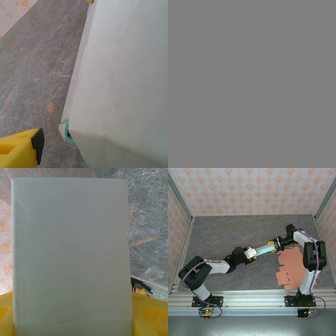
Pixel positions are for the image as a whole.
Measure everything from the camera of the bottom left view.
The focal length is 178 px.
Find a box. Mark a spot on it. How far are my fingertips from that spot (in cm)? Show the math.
Where the fingertips would meet: at (77, 295), depth ≈ 9.3 cm
Box: at (71, 257), depth ≈ 6.1 cm
Forward = object depth − fingertip depth = 6.1 − 9.3 = -3.2 cm
Right of the fingertips ≈ -0.2 cm
Down from the fingertips ≈ -2.5 cm
Distance = √(forward² + right² + down²) = √((-3.2)² + (-0.2)² + (-2.5)²) = 4.1 cm
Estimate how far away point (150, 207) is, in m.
0.158
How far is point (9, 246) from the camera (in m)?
0.762
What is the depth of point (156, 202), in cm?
14.6
